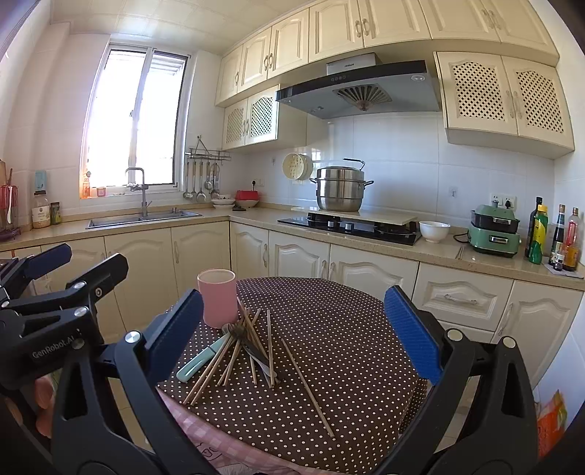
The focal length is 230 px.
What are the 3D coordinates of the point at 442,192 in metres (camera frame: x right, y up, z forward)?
(0.887, 0.200, 1.118)

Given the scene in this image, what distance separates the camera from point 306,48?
3.637ft

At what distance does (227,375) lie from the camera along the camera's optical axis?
0.950 feet

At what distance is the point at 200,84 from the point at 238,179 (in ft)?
3.41

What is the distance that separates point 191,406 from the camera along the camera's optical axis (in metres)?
0.21

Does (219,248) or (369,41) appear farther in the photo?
(219,248)

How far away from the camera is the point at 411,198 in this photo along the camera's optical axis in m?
1.26

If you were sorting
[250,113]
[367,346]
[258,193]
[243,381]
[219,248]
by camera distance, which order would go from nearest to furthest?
[243,381] → [367,346] → [219,248] → [250,113] → [258,193]

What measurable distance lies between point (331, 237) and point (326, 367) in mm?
708

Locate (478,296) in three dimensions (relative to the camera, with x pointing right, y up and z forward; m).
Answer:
(0.680, -0.261, 0.586)

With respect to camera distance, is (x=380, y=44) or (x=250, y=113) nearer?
(x=380, y=44)

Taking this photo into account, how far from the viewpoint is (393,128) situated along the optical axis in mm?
1267

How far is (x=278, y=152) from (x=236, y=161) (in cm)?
45.2

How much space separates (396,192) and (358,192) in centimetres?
31.8

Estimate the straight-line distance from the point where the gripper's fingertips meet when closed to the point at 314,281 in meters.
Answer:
0.59

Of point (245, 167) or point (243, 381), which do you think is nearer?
point (243, 381)

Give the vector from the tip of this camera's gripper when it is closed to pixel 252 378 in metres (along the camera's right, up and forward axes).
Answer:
(-0.066, -0.209, 0.168)

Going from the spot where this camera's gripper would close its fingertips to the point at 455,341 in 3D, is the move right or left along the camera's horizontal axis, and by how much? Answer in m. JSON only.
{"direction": "right", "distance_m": 0.058}

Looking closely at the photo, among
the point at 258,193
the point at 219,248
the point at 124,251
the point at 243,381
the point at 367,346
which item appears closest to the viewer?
the point at 243,381

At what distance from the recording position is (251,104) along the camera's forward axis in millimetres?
1676

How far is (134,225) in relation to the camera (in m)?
1.03

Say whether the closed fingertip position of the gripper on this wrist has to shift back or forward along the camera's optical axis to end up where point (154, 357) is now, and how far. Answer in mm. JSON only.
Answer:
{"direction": "back", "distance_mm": 70}

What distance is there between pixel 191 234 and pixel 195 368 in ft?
3.76

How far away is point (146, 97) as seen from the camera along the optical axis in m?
1.41

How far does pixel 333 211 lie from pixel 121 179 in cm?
161.6

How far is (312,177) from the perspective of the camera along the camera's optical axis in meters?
1.75

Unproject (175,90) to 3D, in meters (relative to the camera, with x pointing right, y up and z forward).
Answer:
(-1.089, 1.250, 1.597)
